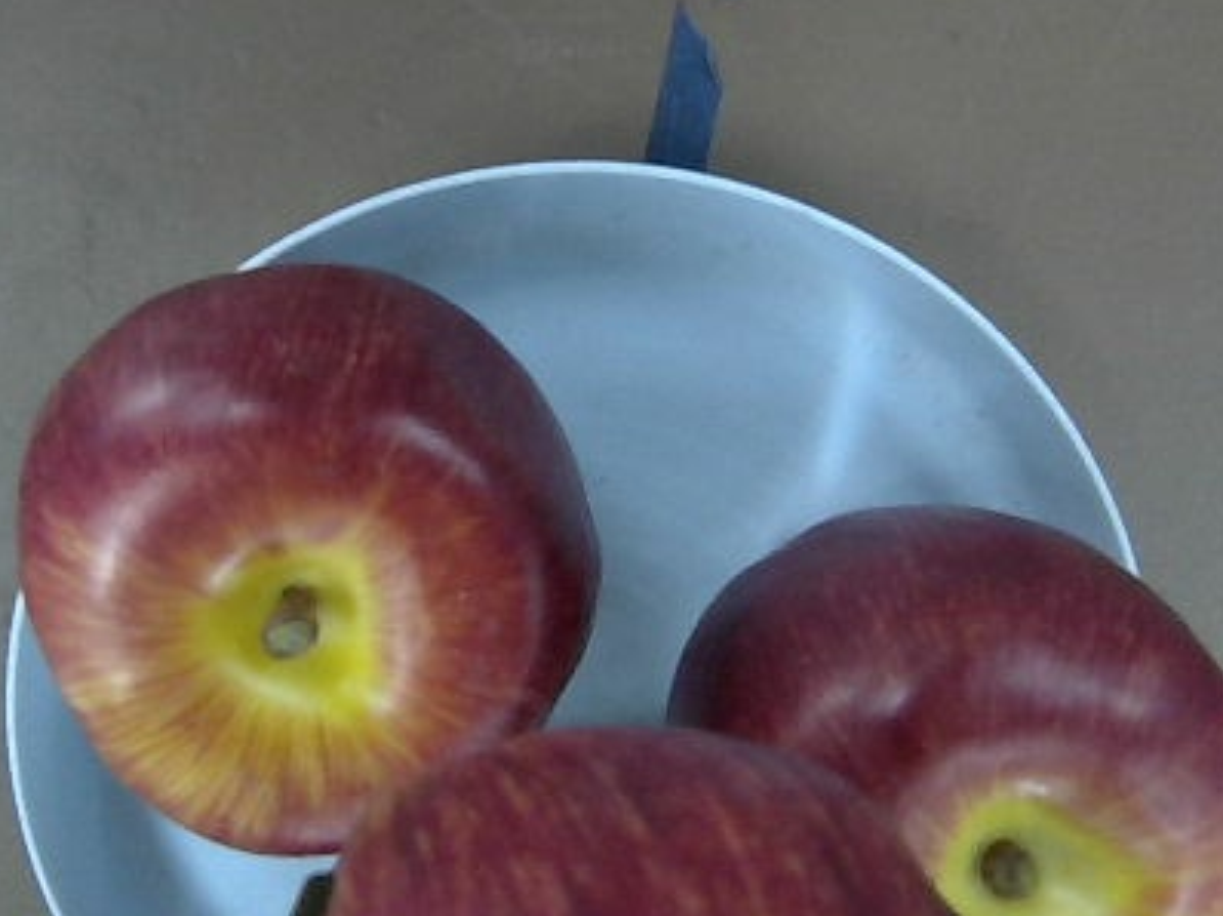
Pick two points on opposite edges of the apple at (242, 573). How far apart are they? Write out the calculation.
True size ≈ 7.0 cm
Edges: (60, 687), (538, 390)
Size in the image = √((538 - 60)² + (687 - 390)²) = 563 px
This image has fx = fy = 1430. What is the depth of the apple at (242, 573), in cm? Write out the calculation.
Distance from the camera = focal length · true size / size in the image = 1430 · 7.0 / 563 = 17.8 cm
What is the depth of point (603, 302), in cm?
22.4
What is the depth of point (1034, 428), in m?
0.219
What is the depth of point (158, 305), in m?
0.183
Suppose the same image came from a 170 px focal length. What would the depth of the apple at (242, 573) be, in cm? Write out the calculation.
Distance from the camera = focal length · true size / size in the image = 170 · 7.0 / 563 = 2.1 cm
